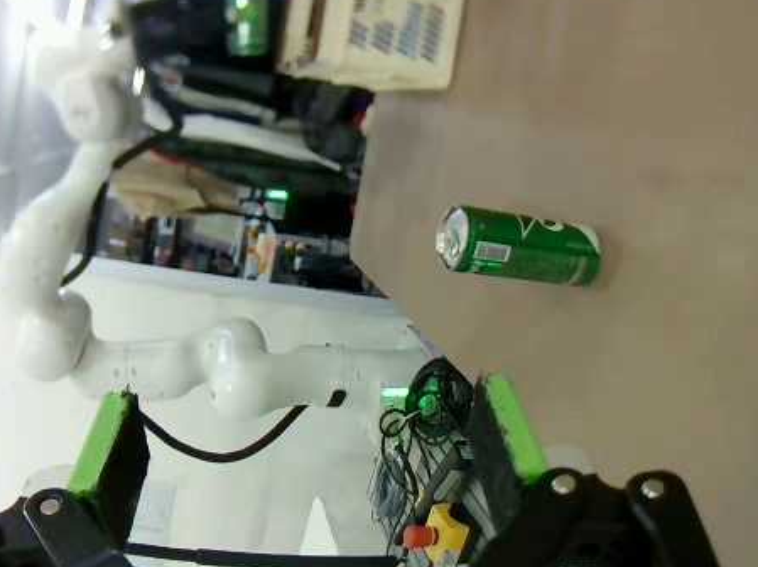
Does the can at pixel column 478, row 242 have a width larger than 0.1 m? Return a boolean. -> False
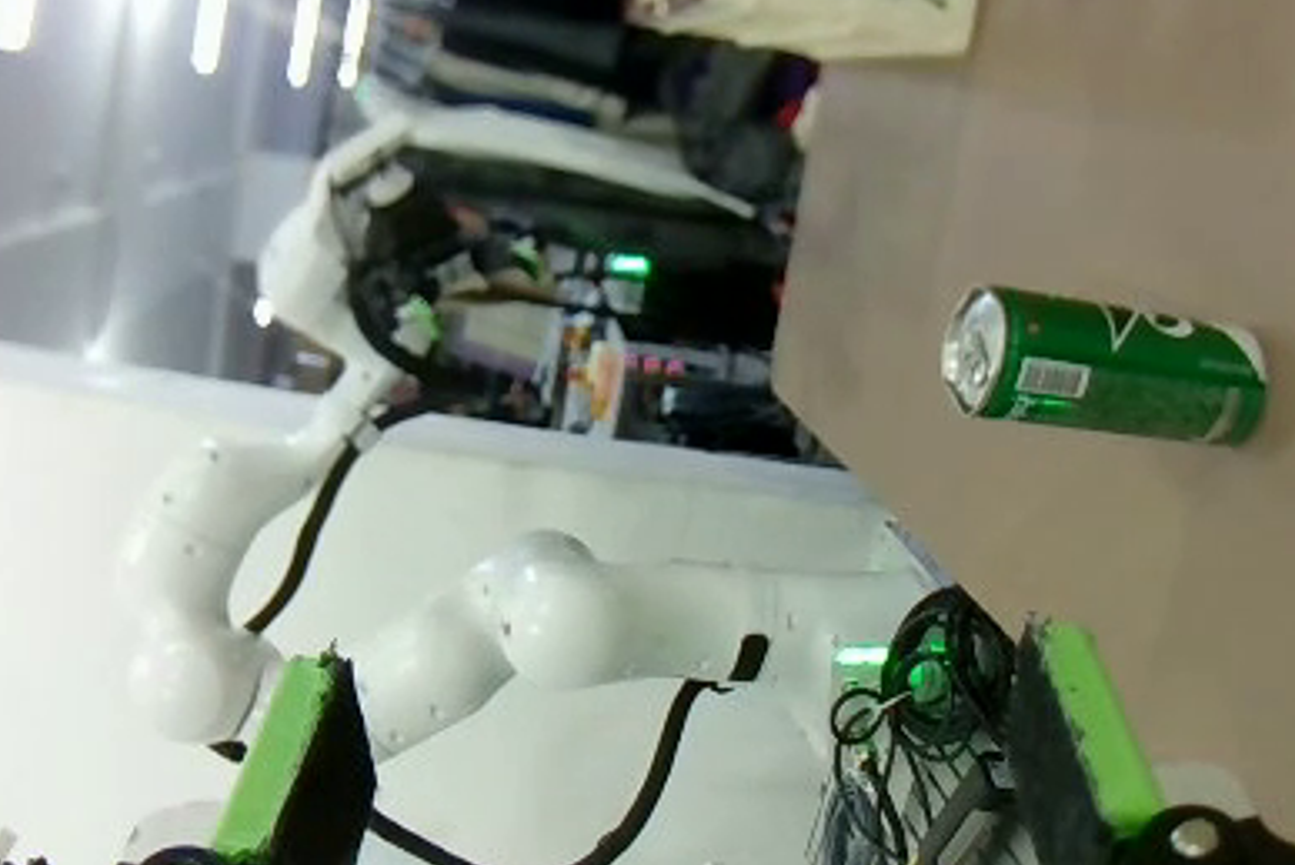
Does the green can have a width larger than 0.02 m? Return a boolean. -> True
